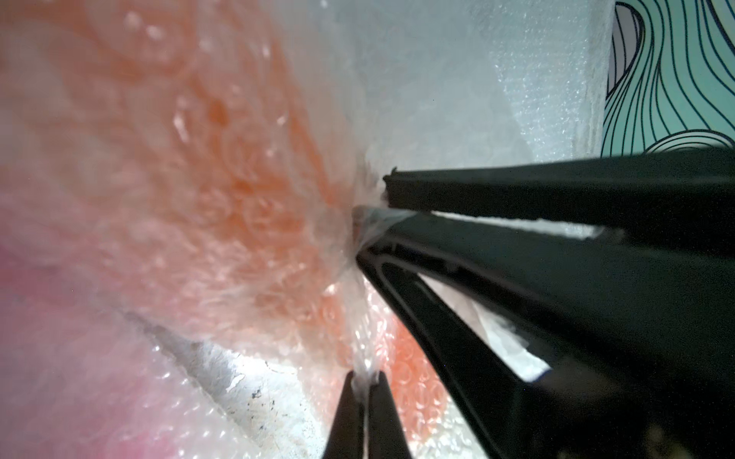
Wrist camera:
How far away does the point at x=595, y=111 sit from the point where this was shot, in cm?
33.5 centimetres.
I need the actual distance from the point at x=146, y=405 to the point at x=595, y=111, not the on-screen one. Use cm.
50.8 centimetres.
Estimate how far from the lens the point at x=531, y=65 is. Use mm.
240 millimetres.
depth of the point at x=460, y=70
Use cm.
19.4 centimetres.
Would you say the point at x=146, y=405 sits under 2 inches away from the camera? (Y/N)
N.
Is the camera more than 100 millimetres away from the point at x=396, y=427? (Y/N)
N.
